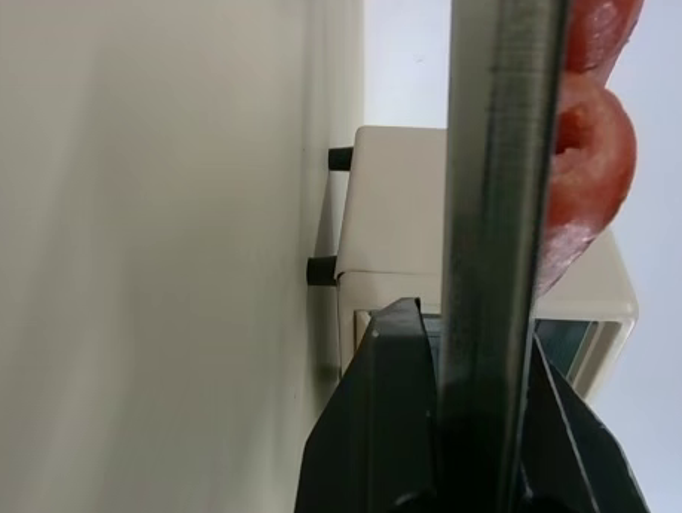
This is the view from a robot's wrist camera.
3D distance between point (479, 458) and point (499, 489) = 0.004 m
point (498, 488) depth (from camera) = 0.059 m
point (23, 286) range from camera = 0.068 m
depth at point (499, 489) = 0.059 m
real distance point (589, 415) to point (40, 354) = 0.063 m
